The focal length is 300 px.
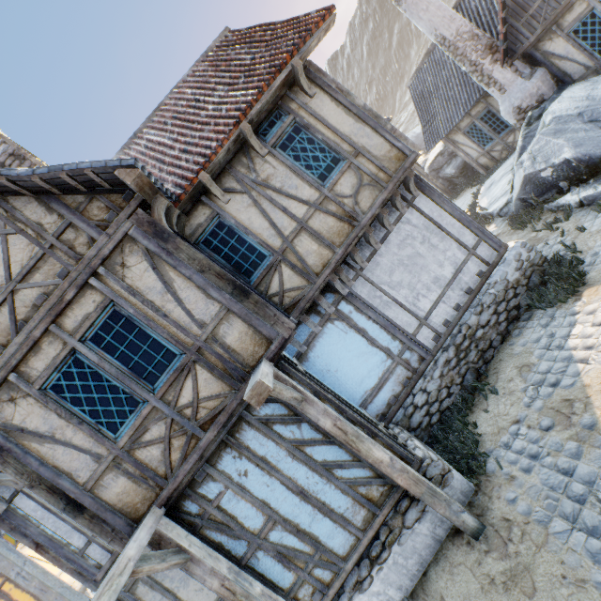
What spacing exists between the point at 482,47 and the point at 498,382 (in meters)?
11.4

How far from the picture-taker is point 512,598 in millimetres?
3656

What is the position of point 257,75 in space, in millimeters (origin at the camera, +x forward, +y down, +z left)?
(6008, -4496, 854)

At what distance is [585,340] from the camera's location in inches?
197

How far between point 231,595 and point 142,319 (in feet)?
13.1

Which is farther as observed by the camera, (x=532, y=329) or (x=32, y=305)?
(x=532, y=329)

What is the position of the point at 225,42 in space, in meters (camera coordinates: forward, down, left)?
(7.87, -6.75, 1.96)

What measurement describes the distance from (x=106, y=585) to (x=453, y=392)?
631 cm

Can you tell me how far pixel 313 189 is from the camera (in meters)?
6.01

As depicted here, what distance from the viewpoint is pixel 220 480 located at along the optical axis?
15.2ft

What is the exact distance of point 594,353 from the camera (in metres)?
4.72

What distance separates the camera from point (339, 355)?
21.3 feet

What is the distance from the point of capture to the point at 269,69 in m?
5.88

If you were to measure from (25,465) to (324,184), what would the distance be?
21.8 ft

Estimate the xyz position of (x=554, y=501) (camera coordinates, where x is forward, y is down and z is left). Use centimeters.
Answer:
(392, 263, -331)

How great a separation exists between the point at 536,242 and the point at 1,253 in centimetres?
1121

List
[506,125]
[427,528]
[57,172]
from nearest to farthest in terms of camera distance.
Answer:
[57,172] < [427,528] < [506,125]

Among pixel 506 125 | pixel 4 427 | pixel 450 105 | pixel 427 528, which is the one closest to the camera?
pixel 4 427

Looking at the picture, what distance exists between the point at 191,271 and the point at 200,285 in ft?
0.84

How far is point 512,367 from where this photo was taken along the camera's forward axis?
5.95m

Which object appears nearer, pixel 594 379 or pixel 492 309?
pixel 594 379

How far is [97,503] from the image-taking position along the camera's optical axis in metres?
4.27

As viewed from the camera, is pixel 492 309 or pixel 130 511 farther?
pixel 492 309
